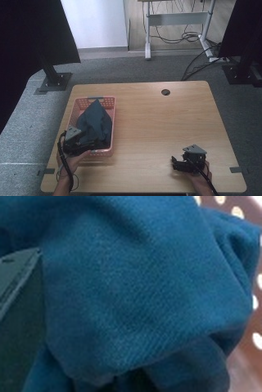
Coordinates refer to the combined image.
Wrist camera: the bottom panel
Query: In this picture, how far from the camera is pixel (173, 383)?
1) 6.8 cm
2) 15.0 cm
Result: 2
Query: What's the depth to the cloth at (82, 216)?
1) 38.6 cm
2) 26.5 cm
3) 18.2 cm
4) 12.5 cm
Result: 4
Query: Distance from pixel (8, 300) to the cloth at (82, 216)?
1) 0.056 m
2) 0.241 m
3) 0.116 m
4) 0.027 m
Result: 1
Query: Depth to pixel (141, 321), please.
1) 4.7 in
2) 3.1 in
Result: 1
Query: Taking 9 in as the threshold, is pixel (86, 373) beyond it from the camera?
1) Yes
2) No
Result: 2
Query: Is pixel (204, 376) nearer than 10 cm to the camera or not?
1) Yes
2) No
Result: 2
